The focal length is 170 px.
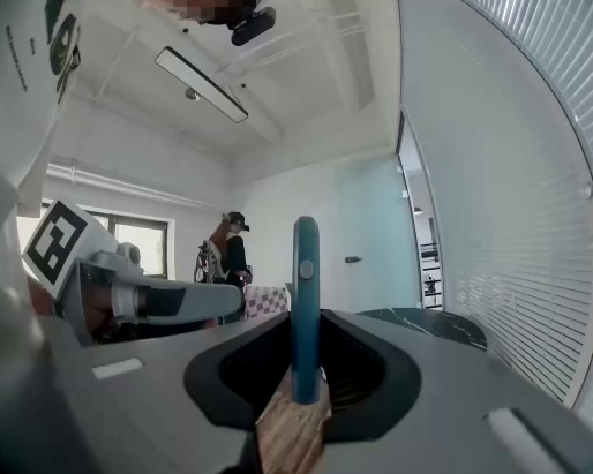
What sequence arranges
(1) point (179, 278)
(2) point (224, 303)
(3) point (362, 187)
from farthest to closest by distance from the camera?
(1) point (179, 278)
(3) point (362, 187)
(2) point (224, 303)

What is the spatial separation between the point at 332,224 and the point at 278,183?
1.215m

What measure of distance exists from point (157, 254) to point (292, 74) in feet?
11.759

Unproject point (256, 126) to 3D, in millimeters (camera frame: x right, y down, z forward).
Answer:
(-688, -1840, 2552)

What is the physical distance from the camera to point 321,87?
2195mm

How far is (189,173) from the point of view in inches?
106.87

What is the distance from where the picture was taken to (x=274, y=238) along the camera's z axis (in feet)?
9.327

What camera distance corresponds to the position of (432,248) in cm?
209.7

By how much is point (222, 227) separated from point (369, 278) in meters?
1.858

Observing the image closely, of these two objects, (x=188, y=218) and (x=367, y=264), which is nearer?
(x=367, y=264)

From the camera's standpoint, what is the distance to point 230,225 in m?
1.510

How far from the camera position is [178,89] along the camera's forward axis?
174.7 centimetres

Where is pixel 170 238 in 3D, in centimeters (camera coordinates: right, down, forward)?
(-215.5, 4.2, 262.4)

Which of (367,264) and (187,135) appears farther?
(187,135)

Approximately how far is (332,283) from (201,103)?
133.22 inches

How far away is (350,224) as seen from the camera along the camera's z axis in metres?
2.301

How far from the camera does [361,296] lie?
7.101ft

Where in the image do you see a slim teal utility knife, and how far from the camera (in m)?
(305,293), 0.097 m
